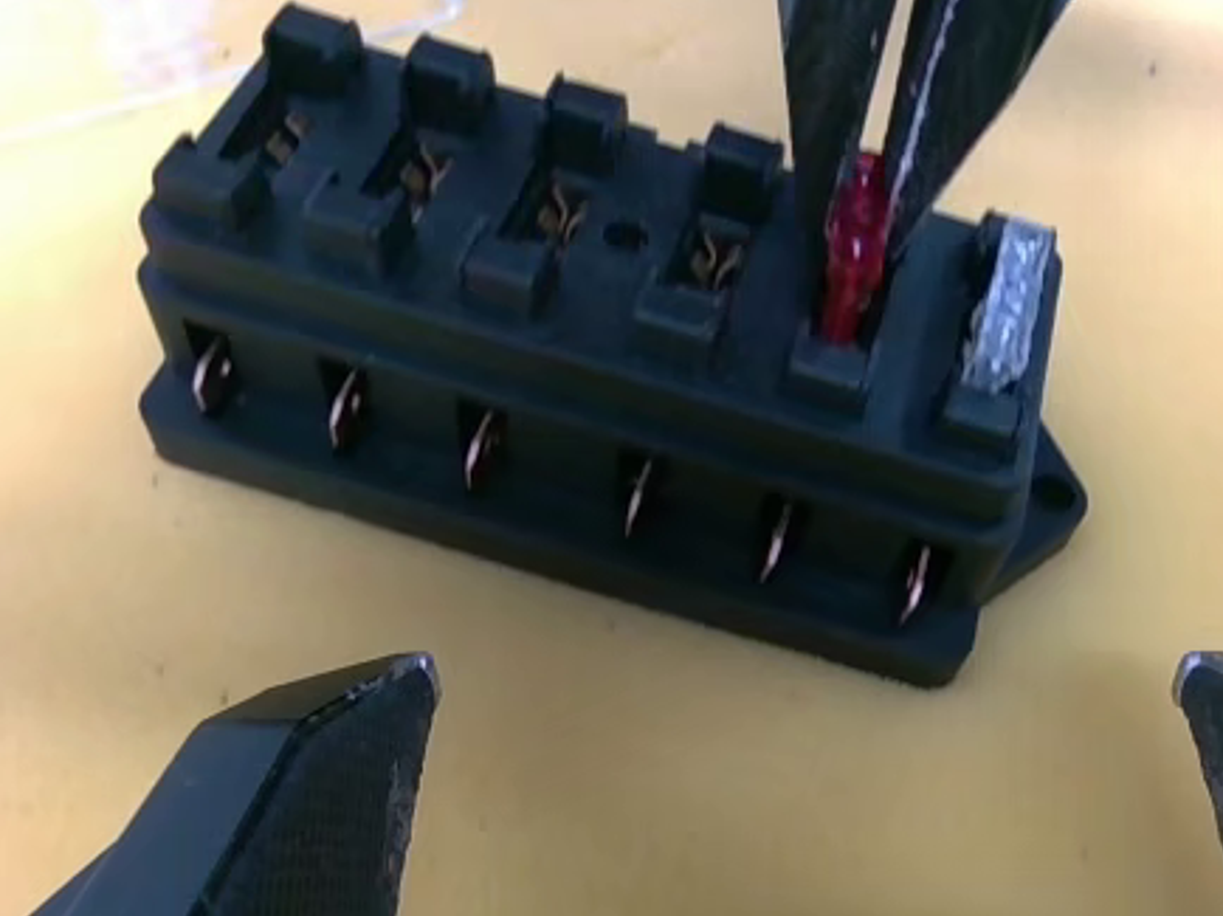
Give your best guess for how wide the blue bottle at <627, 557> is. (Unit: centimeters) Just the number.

Not visible

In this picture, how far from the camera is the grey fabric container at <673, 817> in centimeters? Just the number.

No grey fabric container visible

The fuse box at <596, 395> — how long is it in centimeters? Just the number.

9.8

